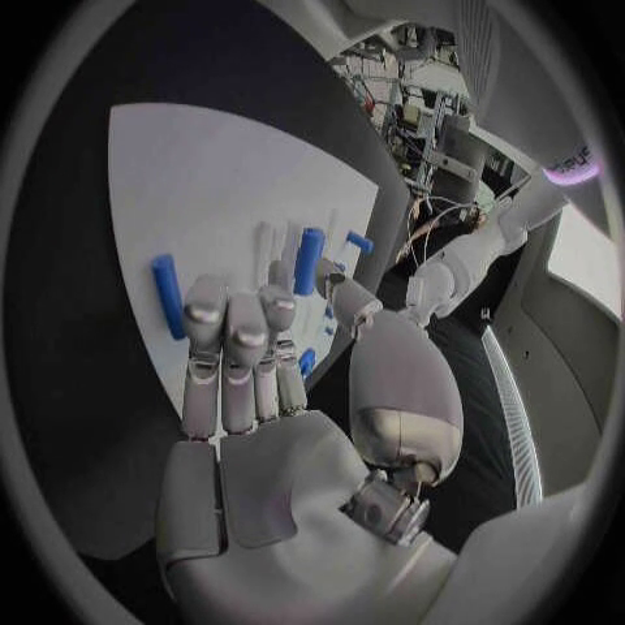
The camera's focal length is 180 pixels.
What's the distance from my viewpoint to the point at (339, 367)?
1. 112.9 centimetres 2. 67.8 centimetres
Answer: 1. 112.9 centimetres
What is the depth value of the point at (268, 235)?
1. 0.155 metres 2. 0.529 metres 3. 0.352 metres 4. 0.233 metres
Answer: 1. 0.155 metres
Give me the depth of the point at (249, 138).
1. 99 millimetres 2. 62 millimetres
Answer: 1. 99 millimetres
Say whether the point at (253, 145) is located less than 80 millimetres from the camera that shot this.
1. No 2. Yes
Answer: 1. No
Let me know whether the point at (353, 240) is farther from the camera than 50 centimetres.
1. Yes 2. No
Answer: 2. No
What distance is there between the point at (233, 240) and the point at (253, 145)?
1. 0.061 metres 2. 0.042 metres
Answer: 1. 0.061 metres
